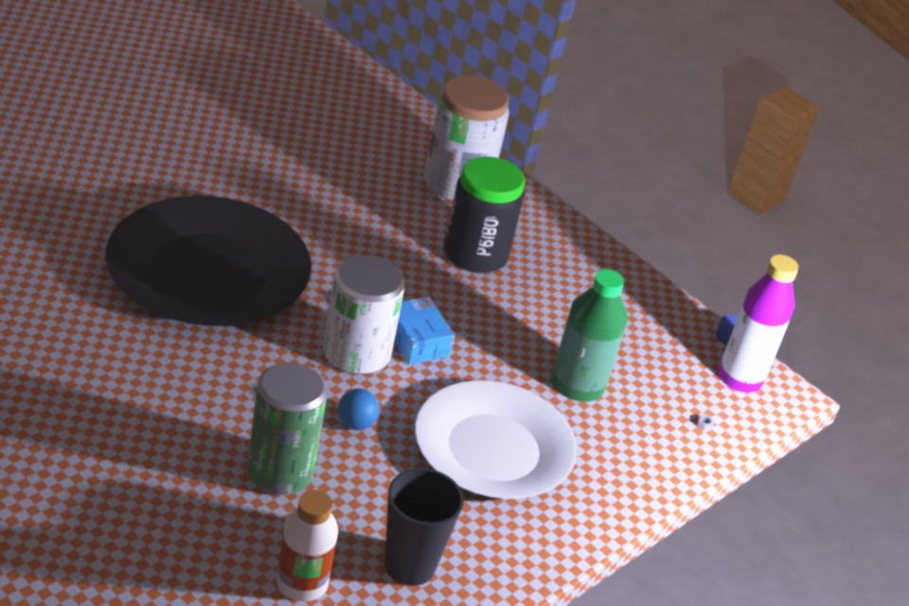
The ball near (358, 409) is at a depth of 165 cm.
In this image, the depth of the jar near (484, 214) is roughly 184 cm.
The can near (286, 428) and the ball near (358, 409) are 13 cm apart.
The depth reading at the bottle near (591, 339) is 171 cm.
